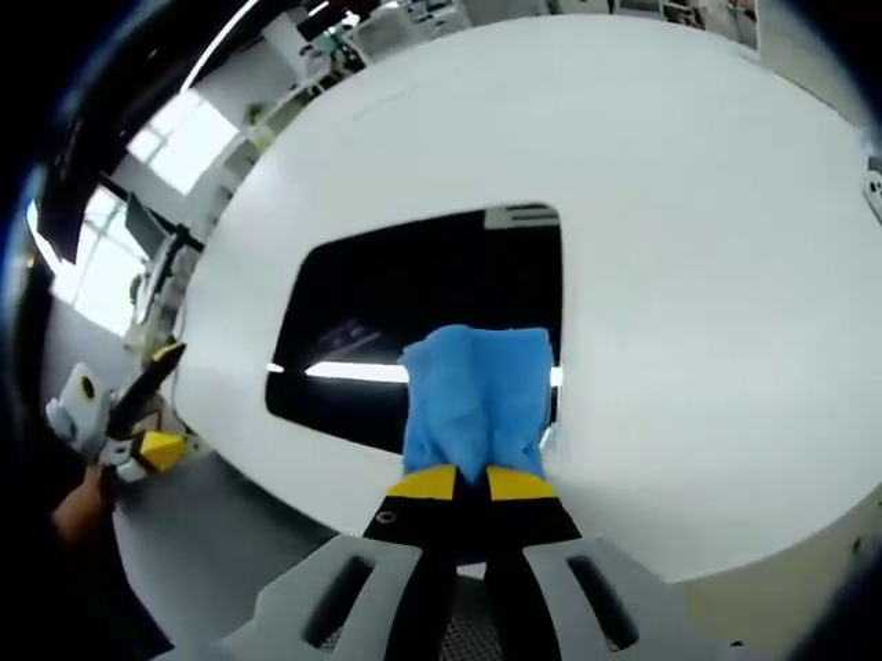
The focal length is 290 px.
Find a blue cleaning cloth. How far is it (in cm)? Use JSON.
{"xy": [478, 389], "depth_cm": 11.3}
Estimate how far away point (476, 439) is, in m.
0.105
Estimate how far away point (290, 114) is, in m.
2.584
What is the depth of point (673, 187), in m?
0.141
